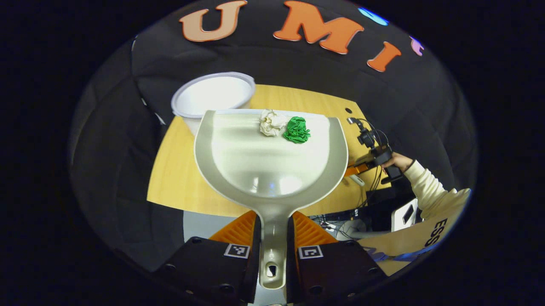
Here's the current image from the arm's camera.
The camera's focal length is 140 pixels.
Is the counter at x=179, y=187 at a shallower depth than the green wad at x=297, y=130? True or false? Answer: false
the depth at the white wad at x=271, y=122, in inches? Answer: roughly 6.3 inches
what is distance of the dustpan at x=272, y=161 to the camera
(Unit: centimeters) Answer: roughly 16.5 centimeters
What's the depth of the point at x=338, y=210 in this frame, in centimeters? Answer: roughly 40.5 centimeters
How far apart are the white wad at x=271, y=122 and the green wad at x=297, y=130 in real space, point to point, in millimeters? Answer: roughly 35 millimeters
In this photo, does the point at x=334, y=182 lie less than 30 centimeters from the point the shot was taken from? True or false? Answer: true
